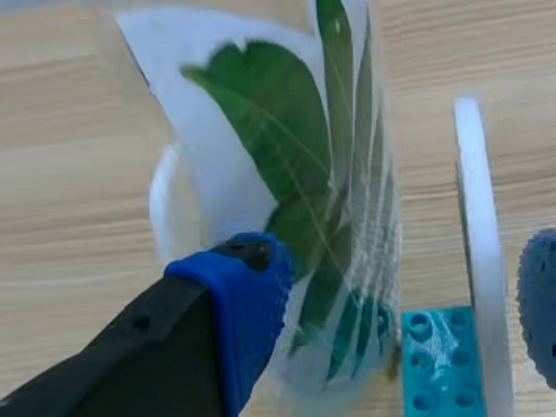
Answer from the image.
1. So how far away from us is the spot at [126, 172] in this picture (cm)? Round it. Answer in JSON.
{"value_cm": 37}
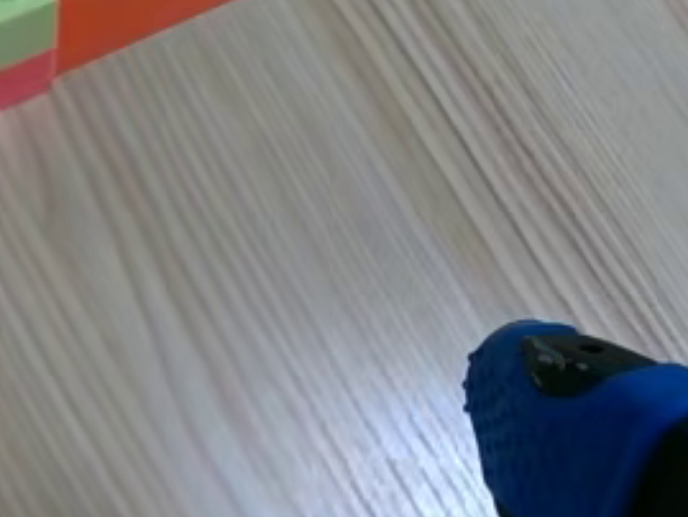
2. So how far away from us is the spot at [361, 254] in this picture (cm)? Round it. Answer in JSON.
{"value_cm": 24}
